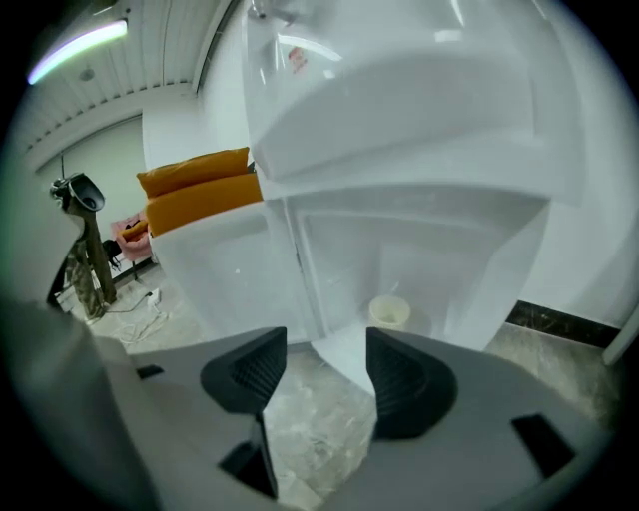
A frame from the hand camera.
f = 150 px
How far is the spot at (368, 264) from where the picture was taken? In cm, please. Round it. 34 cm
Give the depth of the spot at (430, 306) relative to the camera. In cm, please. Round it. 28 cm
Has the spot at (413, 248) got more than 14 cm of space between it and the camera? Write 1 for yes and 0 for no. 1
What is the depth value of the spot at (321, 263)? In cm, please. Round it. 27 cm
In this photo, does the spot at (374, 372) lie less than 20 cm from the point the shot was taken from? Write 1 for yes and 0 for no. 1
